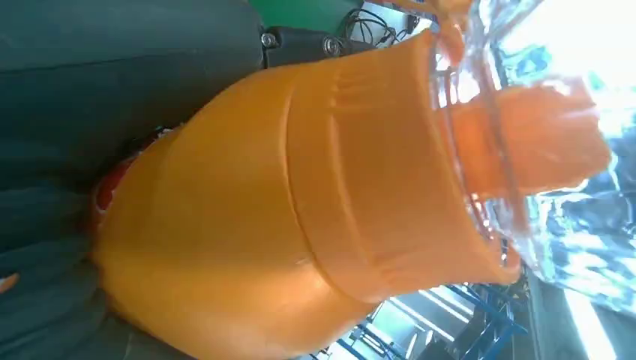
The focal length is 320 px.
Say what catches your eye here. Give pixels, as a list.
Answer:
- bottle (300, 211)

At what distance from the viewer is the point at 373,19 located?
0.681 metres
